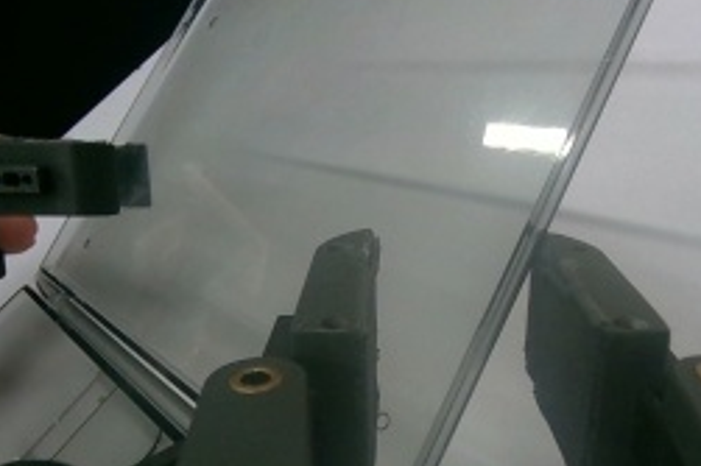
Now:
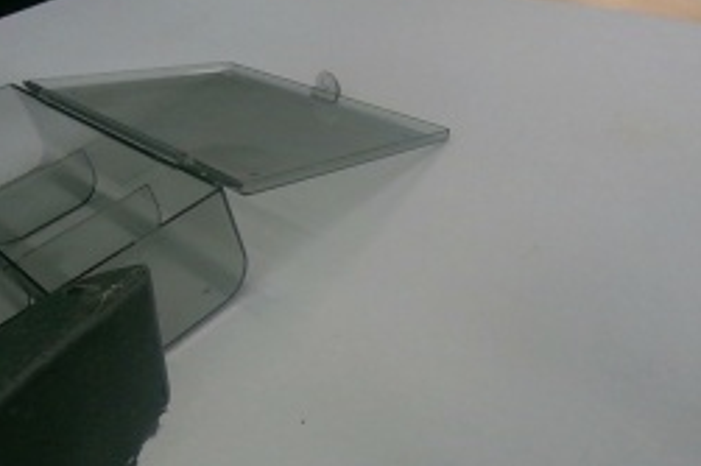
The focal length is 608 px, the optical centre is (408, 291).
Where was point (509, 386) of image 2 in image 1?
out of view
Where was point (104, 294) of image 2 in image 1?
on the gripper
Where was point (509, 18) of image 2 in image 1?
out of view
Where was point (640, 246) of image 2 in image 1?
out of view
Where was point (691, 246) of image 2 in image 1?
out of view
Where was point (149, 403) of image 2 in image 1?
on the gripper
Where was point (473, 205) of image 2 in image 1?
out of view
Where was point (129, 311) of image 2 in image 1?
on the gripper
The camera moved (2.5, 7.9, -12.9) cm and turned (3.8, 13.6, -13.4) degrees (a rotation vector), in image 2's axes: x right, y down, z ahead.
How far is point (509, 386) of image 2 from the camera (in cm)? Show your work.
In image 1: out of view, so can't triangulate
Depth by eye ≈ 19.0 cm
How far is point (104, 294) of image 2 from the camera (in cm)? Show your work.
In image 1: it moves with the camera, so can't triangulate
Depth by eye ≈ 7.9 cm
